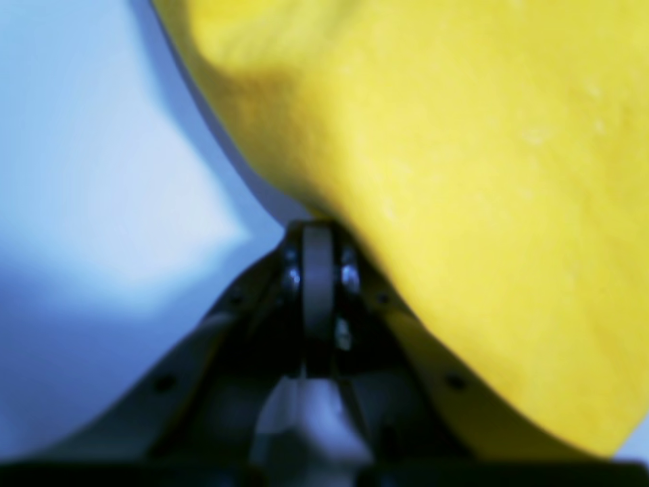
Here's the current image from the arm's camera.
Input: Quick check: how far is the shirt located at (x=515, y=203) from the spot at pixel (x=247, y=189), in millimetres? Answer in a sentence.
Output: As the crow flies, the shirt located at (x=515, y=203) to the spot at pixel (x=247, y=189) is 86 mm.
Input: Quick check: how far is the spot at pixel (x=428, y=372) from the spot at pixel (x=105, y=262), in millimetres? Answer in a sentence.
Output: As the crow flies, the spot at pixel (x=428, y=372) to the spot at pixel (x=105, y=262) is 108 mm.
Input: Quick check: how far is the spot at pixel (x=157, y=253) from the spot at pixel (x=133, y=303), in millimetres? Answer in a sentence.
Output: As the crow flies, the spot at pixel (x=157, y=253) to the spot at pixel (x=133, y=303) is 19 mm.
